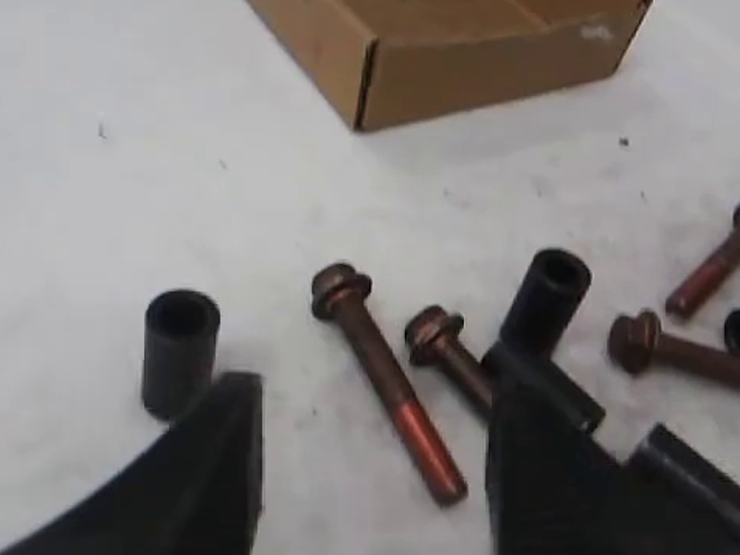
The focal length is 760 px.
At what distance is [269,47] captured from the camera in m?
0.327

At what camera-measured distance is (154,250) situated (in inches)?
9.26

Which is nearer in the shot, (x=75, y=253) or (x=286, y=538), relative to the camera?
(x=286, y=538)

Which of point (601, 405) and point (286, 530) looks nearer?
point (286, 530)

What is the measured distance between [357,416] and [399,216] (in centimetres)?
8.4

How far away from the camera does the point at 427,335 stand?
8.61 inches

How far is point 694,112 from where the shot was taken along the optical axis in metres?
0.356

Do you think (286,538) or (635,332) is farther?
(635,332)

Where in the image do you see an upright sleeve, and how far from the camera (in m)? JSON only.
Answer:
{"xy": [179, 348], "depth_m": 0.178}

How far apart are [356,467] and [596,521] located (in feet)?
0.402

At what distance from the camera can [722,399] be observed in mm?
236

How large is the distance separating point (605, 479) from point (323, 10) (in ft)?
0.795

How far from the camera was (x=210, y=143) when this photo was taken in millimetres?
275

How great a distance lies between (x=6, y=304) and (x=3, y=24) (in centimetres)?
15.0

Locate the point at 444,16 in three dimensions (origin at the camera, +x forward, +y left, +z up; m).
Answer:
(0.374, -0.037, 0.130)

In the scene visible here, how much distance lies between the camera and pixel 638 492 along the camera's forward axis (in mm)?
87

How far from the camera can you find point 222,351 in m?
0.214

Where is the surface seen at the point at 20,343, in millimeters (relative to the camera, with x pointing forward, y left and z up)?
(205, 92, -17)
